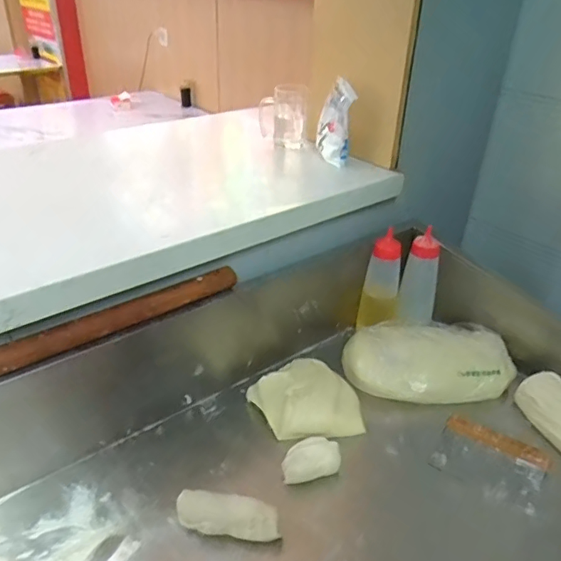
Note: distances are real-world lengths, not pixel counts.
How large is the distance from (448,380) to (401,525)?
28.0 centimetres

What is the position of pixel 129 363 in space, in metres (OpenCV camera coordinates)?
(-0.243, 0.133, 0.844)

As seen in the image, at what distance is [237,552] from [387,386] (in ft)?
1.183

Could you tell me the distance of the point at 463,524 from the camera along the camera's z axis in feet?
2.195

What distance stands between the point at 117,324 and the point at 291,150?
0.573 meters

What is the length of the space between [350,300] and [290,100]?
41.9cm

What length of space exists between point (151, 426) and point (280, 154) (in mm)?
624

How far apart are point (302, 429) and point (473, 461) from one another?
25.0 cm

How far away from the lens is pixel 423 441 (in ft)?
2.599

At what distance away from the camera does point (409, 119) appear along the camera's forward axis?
1.106 m

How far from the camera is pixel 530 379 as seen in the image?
33.96 inches

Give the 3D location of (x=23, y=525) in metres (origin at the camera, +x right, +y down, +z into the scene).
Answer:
(-0.329, 0.312, 0.672)

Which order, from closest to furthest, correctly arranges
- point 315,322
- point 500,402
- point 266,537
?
point 266,537 < point 500,402 < point 315,322

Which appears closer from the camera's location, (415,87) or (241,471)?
(241,471)

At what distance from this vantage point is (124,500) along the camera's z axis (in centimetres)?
70.7

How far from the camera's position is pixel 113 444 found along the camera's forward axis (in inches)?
30.83

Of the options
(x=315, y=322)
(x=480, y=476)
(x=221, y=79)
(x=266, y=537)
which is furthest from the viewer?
(x=221, y=79)

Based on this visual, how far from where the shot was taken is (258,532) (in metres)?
0.641

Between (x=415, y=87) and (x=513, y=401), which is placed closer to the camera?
(x=513, y=401)

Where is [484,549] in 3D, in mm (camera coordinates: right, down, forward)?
(246, 325, 635)

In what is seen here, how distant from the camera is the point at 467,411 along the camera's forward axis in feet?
2.767

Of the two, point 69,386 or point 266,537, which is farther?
point 69,386

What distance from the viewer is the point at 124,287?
0.695 m
